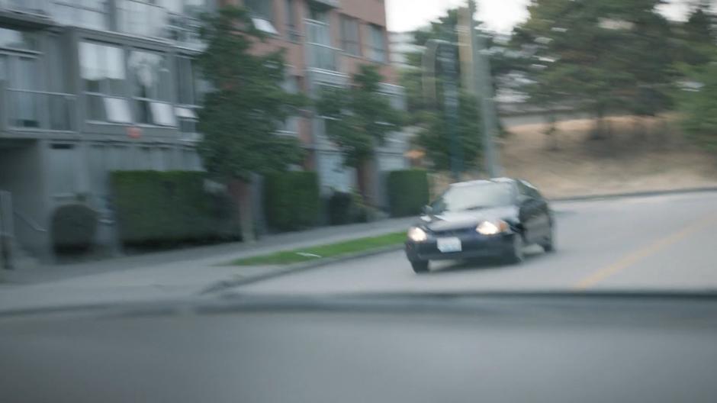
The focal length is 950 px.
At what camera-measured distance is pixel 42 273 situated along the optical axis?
63.6 feet

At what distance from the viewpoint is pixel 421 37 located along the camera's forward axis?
61.8m

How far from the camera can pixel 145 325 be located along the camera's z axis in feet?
9.91

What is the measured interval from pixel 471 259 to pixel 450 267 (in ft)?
3.06

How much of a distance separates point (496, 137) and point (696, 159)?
39.4ft

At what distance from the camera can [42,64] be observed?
23250mm

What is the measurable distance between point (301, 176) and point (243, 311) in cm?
2852

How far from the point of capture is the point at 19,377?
2.68 m

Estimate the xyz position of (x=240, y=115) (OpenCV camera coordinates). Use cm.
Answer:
(-285, -207, 2297)

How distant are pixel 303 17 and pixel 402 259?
18.7 metres

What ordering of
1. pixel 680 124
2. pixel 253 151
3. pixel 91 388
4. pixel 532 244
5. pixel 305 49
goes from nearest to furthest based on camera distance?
pixel 91 388
pixel 532 244
pixel 253 151
pixel 305 49
pixel 680 124

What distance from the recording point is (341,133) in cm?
3028

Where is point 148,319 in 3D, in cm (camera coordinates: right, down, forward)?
(-69, 39, 311)

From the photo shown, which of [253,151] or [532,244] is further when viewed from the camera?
[253,151]

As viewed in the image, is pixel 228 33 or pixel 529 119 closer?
pixel 228 33

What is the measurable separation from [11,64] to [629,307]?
22.2 m

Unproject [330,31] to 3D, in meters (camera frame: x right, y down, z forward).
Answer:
(-1.11, -6.75, 37.78)

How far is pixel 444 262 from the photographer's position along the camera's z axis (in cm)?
1734

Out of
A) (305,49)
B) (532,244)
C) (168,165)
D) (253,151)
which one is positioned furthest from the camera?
(305,49)

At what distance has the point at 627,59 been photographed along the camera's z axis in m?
54.8

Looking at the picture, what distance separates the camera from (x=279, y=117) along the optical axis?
23.4 metres

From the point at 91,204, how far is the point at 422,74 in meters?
37.5

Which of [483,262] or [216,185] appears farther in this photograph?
[216,185]
